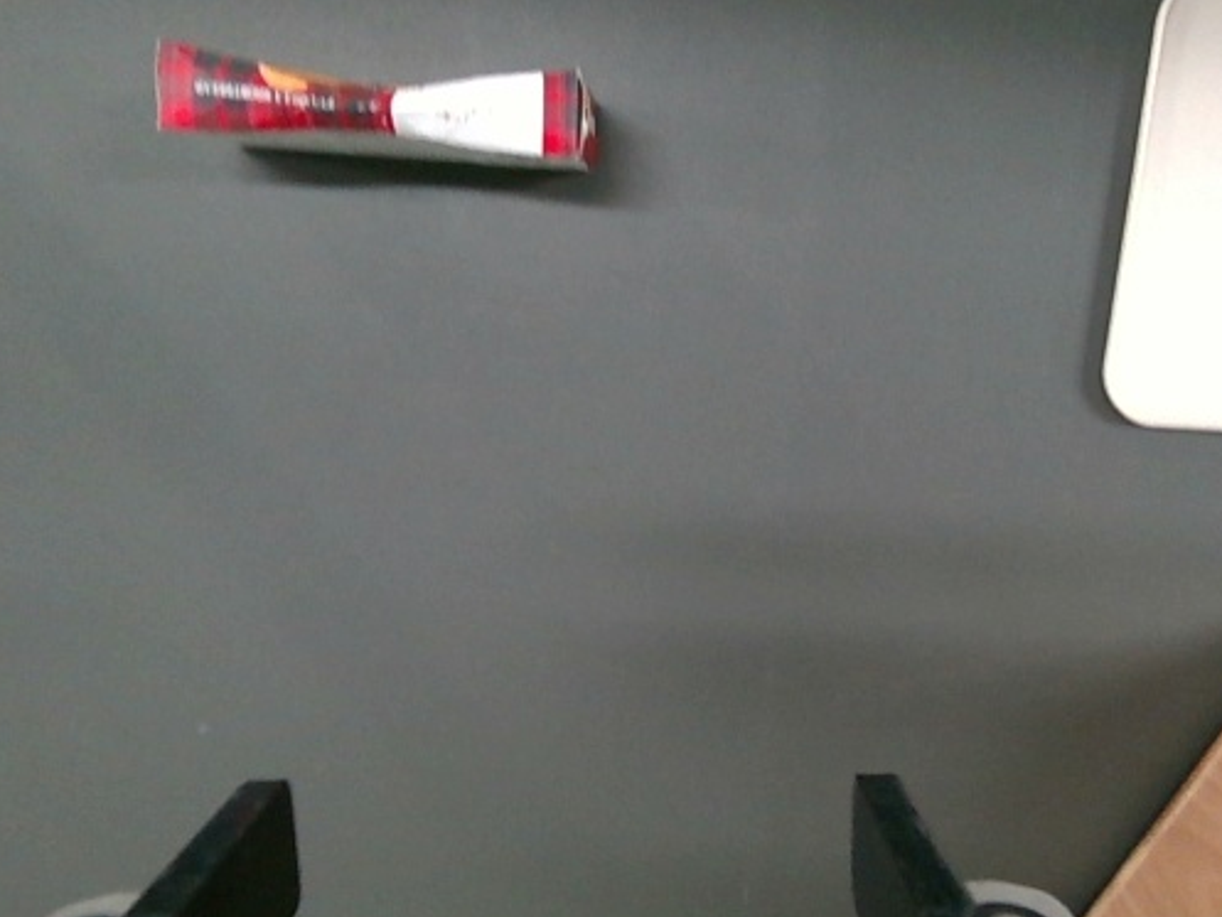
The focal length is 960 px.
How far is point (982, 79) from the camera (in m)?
0.556
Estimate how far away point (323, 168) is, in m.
0.575
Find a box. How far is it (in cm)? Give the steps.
Position in the image: (372, 106)
Endpoints: (156, 90), (595, 122)
Span in the image = sqrt((595 - 156)**2 + (122 - 90)**2) = 440 px
Actual span ~ 21.8 cm
Distance from the camera = focal length * actual span / span in the image = 960 * 21.8 / 440 = 47.6 cm
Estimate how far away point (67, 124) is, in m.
0.572
